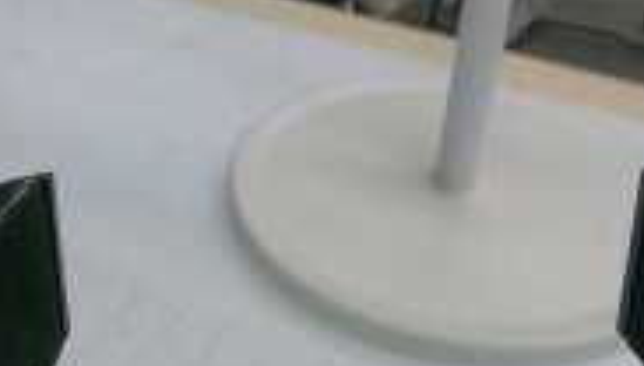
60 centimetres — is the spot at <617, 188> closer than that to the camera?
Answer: Yes.
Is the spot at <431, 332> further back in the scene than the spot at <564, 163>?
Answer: No.
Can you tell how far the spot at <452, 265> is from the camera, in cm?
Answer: About 31.3 centimetres.
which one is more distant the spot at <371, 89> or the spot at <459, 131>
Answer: The spot at <371, 89>.
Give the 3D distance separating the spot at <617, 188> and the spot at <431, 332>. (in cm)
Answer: About 13.9 centimetres.
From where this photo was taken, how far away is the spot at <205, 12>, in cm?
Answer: About 53.6 centimetres.
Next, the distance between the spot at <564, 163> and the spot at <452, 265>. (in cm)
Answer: About 10.3 centimetres.
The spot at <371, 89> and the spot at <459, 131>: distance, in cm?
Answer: About 9.6 centimetres.
